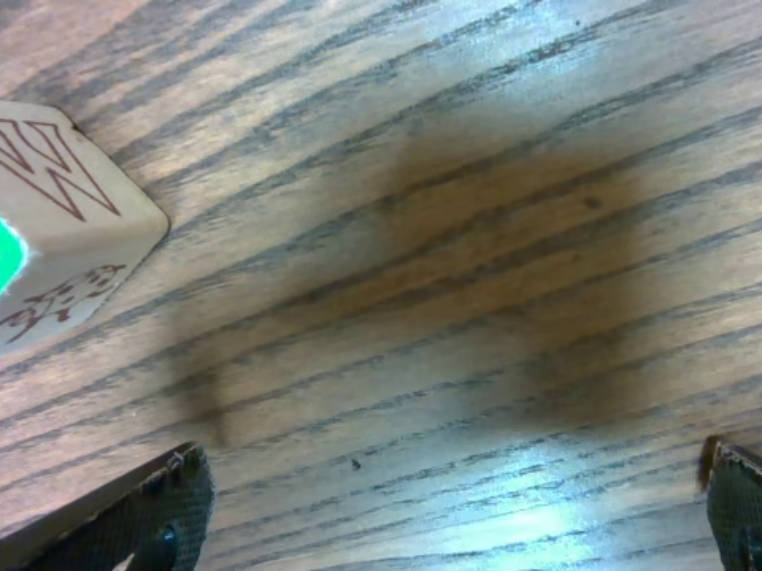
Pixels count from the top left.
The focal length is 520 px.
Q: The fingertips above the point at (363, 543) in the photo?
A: yes
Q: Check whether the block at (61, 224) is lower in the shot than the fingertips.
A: no
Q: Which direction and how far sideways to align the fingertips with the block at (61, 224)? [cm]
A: 5.7 to the left
